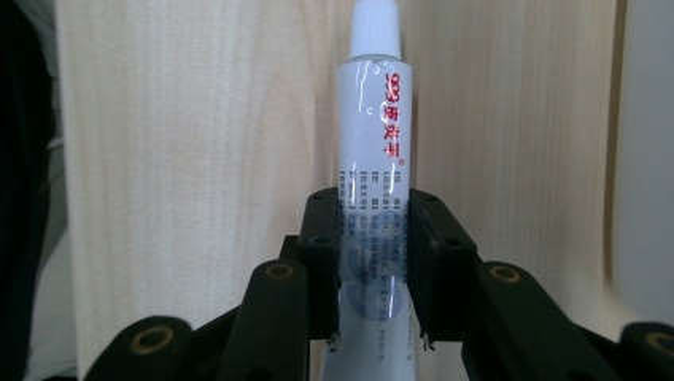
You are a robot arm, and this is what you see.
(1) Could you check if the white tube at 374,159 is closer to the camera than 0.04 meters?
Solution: no
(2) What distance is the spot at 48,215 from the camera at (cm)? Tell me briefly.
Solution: The camera is separated from the spot at 48,215 by 19.3 centimeters.
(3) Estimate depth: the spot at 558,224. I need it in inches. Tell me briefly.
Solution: The distance from the camera to the spot at 558,224 is 4.7 inches.
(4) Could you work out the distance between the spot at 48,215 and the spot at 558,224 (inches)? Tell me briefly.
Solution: From the spot at 48,215 to the spot at 558,224 it is 9.8 inches.
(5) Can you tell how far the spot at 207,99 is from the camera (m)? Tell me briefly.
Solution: Seen from the camera, the spot at 207,99 lies at a depth of 0.110 meters.
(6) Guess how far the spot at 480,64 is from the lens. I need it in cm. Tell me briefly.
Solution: The camera is separated from the spot at 480,64 by 11.3 centimeters.
